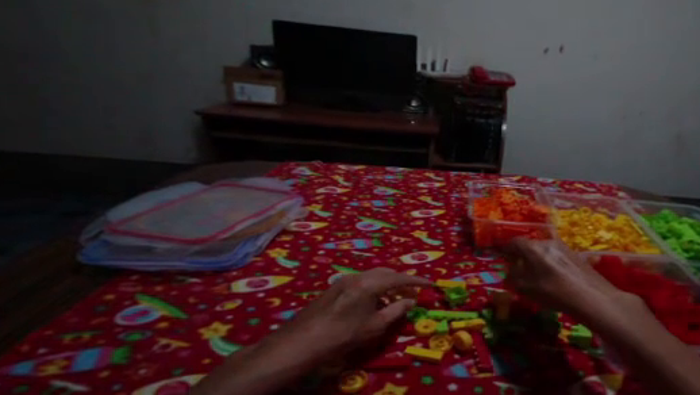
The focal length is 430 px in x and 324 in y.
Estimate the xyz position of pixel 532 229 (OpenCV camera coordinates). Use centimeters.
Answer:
(22.1, 5.2, 48.5)

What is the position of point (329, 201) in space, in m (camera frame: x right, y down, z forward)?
(-0.024, 0.009, 0.697)

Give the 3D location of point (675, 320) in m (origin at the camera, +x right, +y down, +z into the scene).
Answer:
(0.284, 0.147, 0.307)

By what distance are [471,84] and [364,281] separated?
1497mm

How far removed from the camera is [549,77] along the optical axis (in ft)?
5.763

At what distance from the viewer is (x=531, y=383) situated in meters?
0.308

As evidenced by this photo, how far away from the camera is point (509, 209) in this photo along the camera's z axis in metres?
0.520

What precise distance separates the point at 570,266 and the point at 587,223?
0.820 ft

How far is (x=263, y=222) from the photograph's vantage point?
0.556 meters

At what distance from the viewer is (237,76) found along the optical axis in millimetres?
1705

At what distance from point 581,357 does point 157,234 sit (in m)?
0.463

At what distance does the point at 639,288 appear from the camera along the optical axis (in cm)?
34.3

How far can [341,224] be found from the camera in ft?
2.028

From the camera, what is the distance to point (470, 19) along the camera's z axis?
1.689 meters

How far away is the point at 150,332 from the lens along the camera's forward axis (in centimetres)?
42.4

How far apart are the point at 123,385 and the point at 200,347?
0.053 metres
